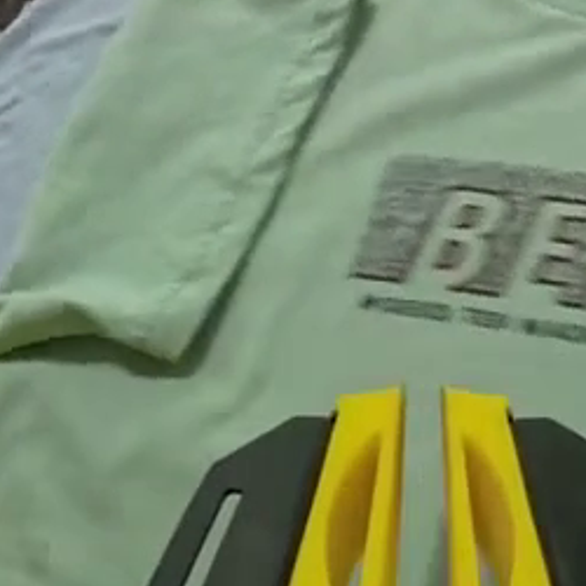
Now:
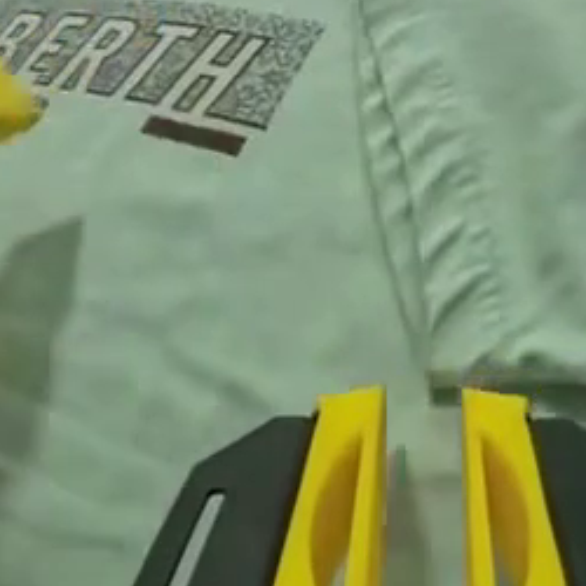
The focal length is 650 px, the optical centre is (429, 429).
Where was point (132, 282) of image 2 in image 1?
out of view
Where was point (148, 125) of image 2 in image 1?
out of view
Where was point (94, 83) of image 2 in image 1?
out of view
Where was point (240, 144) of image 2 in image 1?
out of view
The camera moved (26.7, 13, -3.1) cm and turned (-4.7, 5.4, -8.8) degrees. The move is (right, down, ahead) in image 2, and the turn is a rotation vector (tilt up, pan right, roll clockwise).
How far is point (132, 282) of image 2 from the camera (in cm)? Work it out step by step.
Same point in image 1: out of view, so can't triangulate
Depth by eye: about 26.8 cm
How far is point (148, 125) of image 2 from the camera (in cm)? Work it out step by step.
Same point in image 1: out of view, so can't triangulate
Depth by eye: about 28.6 cm
